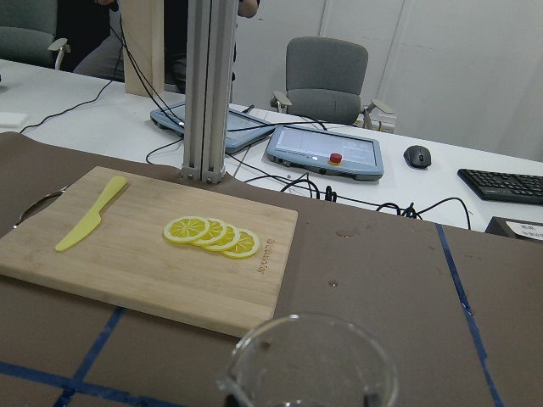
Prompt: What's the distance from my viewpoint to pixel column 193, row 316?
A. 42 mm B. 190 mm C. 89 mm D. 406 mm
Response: D.

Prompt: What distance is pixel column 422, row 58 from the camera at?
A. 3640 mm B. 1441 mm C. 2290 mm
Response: C.

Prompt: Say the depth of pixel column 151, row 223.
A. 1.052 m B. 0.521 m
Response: B.

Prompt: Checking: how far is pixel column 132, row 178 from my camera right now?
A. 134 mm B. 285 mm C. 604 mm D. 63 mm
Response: C.

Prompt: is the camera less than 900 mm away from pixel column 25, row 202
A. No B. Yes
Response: B.

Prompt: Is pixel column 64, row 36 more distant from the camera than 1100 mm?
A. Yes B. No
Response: A.

